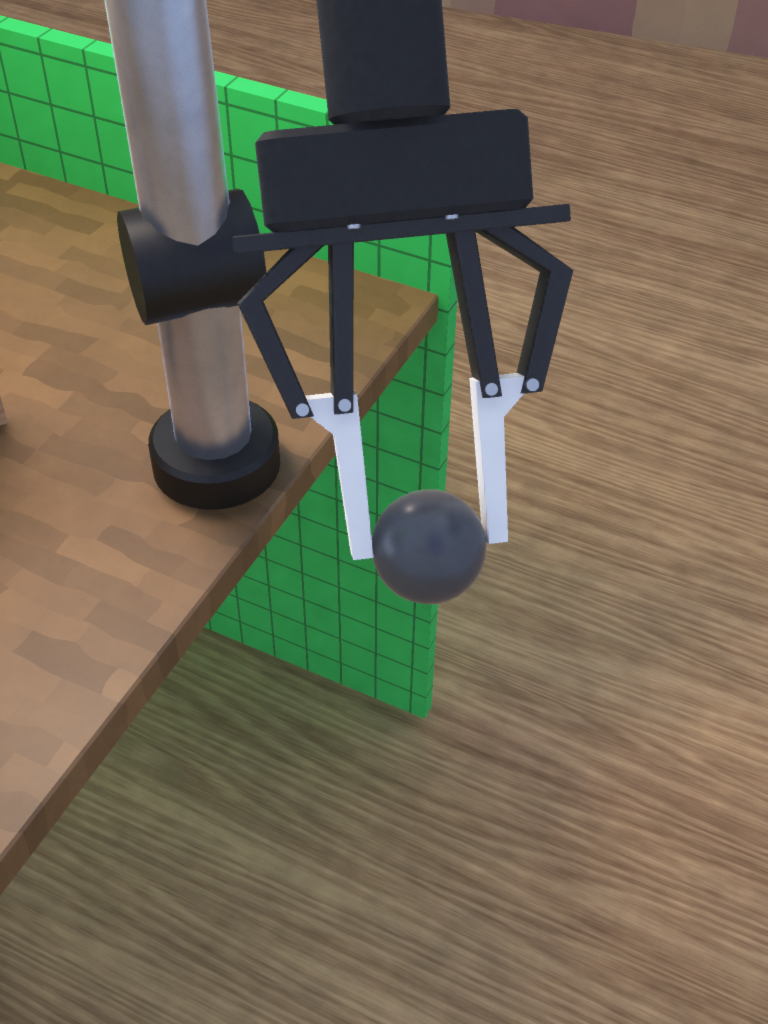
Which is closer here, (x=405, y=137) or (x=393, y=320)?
(x=405, y=137)

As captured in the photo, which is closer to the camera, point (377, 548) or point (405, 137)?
point (405, 137)

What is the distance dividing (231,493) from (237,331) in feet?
0.410

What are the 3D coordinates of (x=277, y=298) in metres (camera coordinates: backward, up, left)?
(-1.099, 0.187, 0.093)

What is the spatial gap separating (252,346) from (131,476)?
175mm

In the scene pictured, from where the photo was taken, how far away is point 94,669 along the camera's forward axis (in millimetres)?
821

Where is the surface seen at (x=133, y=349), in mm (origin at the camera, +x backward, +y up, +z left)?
(-1048, 136, 209)

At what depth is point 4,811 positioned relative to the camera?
0.748 meters

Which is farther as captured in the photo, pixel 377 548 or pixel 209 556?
pixel 209 556

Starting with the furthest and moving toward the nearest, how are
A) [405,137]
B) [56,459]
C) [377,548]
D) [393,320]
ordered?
[393,320], [56,459], [377,548], [405,137]

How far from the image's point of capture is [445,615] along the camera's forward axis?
1682 mm

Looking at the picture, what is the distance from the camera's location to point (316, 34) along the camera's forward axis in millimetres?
2846

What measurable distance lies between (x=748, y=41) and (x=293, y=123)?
81.27 inches

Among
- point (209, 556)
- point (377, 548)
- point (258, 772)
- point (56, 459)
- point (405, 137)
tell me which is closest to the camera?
point (405, 137)

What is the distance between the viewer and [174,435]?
921mm

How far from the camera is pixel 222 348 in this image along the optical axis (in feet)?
2.760

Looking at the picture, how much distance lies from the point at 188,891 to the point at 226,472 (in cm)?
68.7

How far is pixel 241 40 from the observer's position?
9.260 ft

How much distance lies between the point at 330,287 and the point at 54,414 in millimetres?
600

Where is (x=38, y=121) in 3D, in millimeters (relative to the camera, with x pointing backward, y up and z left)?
(-1188, 369, 326)

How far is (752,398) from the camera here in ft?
6.541

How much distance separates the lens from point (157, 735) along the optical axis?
154.7 centimetres

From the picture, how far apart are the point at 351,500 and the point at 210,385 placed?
42.6 cm
